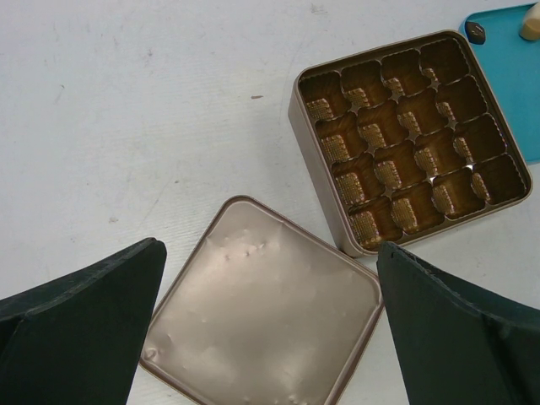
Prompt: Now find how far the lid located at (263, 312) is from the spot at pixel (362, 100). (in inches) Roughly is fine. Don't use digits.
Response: nine inches

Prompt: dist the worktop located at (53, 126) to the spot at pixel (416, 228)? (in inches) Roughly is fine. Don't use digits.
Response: fifteen inches

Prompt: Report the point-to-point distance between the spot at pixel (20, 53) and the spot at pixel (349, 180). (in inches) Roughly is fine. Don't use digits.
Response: fifteen inches

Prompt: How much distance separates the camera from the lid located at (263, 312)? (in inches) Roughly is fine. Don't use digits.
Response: fourteen inches

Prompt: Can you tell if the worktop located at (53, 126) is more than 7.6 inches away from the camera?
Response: yes

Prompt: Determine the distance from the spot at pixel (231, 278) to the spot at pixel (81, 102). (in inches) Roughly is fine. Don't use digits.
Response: nine inches

